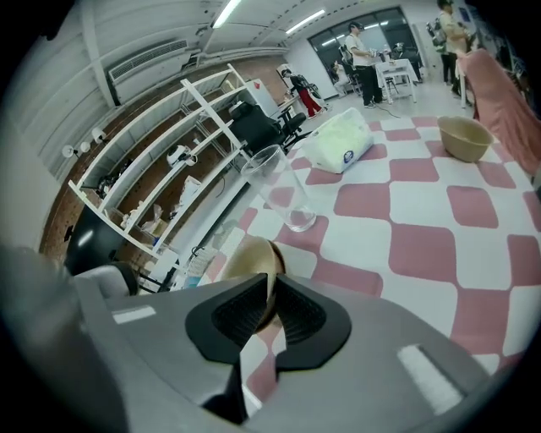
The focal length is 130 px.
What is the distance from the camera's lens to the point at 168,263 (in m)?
1.784

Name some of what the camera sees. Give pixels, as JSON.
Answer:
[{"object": "distant bowl", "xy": [464, 138]}, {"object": "top bowl", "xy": [254, 263]}]

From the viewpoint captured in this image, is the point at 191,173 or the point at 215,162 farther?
the point at 215,162

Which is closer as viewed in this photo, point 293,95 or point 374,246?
point 374,246

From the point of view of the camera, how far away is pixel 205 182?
65.23 inches

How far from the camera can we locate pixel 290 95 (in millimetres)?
3348

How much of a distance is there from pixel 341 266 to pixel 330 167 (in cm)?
18.9

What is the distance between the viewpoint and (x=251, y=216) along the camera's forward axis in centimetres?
31.9

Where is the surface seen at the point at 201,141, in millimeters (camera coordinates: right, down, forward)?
(-1267, -1262, 1984)

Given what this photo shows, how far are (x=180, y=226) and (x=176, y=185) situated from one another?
710 mm

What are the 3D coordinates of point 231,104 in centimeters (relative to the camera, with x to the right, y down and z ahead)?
(-85.4, -227.7, 218.6)

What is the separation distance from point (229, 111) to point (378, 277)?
2879 mm

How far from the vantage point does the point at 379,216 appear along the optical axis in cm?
14.5

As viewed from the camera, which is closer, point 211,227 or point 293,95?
point 211,227

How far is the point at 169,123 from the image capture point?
1.554 meters

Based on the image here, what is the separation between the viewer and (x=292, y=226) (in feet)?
0.661

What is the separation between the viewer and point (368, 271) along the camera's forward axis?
0.117 meters

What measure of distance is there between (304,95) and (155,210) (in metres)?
4.043
